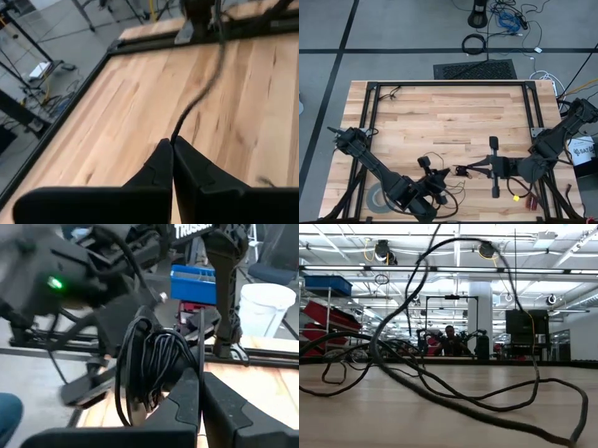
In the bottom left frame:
* **camera distance point (26, 340) minus point (44, 304):** 49.2 centimeters.
* **closer: point (240, 360) or the white bucket at (266, 306):** Point (240, 360).
* **farther from camera (point (266, 271) vs point (276, 368)):** Point (266, 271).
* **farther from lens, point (71, 375) or point (189, 354):** Point (71, 375).
